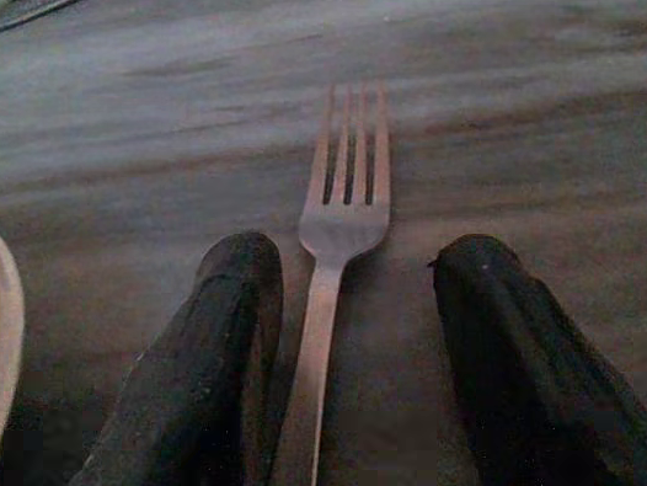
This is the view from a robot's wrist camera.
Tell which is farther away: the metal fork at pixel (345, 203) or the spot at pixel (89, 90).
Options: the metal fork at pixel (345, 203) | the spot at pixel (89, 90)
the spot at pixel (89, 90)
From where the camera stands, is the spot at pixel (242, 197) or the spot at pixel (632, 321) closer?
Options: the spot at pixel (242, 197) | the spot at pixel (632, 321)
the spot at pixel (632, 321)
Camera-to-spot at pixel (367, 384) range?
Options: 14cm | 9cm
9cm
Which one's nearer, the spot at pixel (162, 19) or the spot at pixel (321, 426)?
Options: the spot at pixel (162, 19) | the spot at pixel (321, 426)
the spot at pixel (321, 426)
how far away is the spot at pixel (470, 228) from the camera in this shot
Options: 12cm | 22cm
12cm
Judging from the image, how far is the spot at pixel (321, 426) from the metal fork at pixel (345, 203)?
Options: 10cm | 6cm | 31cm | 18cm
6cm
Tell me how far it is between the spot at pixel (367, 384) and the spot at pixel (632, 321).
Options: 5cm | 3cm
5cm
